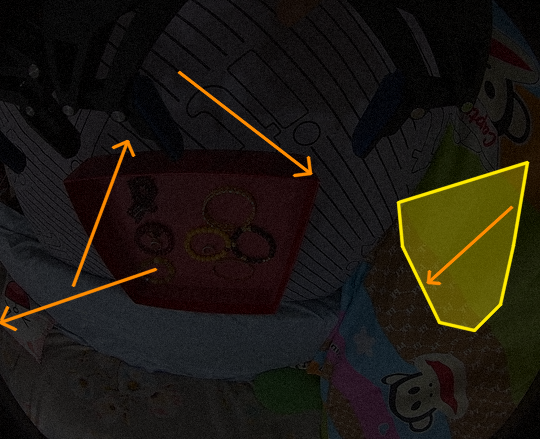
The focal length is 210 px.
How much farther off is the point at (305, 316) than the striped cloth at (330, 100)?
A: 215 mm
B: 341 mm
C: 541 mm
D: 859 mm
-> A: 215 mm
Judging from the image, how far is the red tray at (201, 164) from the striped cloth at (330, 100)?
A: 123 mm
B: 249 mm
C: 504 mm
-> A: 123 mm
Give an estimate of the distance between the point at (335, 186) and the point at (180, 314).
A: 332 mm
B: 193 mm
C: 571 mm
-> A: 332 mm
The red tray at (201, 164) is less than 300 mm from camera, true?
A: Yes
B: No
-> A: Yes
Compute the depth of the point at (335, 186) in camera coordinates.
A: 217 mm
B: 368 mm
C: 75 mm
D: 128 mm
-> A: 217 mm
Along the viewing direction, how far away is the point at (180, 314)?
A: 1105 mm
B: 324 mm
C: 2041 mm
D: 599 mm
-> B: 324 mm
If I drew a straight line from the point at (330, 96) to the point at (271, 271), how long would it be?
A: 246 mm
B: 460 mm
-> A: 246 mm
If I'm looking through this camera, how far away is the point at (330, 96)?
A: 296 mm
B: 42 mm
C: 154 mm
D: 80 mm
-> C: 154 mm
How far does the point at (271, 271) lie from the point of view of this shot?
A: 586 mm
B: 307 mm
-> B: 307 mm
